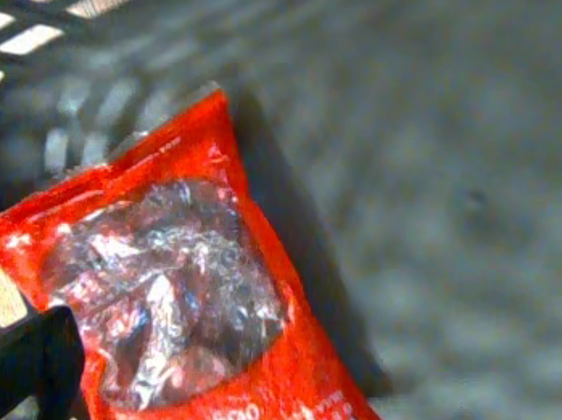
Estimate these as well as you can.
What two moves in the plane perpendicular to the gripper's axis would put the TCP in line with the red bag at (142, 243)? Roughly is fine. left: 7 centimetres and down: 4 centimetres
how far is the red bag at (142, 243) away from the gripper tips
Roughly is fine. 12 centimetres
